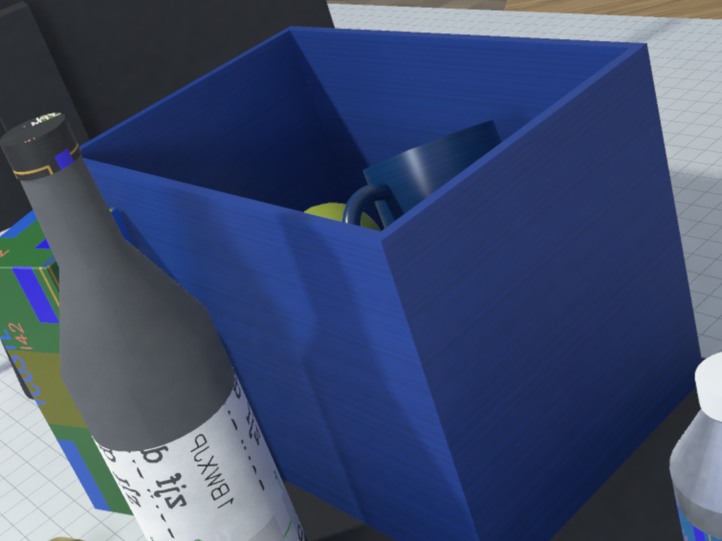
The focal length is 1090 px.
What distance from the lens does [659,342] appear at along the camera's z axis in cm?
62.9

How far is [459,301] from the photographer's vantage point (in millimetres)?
508

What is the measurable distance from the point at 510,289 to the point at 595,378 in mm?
96

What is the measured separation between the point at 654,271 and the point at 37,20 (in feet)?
1.71

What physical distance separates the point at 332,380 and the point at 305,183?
0.27 m

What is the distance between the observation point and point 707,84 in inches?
40.16

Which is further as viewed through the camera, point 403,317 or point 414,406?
point 414,406

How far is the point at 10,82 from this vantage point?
83.7 cm

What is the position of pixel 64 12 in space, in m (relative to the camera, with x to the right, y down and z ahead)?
(-0.234, -0.204, 0.864)

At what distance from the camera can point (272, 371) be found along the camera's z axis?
625 millimetres

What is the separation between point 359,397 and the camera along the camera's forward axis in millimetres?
563

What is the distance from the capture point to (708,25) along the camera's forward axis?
113.8 cm

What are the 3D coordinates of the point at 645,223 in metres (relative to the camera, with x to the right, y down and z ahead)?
(0.154, -0.026, 0.595)

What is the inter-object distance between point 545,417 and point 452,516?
0.231 feet

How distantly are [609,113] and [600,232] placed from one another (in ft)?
0.20

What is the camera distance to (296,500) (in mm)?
684

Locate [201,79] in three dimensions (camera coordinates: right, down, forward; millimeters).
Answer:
(-108, -128, 737)

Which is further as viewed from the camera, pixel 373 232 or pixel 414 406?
pixel 414 406

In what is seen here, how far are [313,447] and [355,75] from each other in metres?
0.26

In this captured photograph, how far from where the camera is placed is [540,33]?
1260 millimetres

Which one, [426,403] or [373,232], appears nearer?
[373,232]
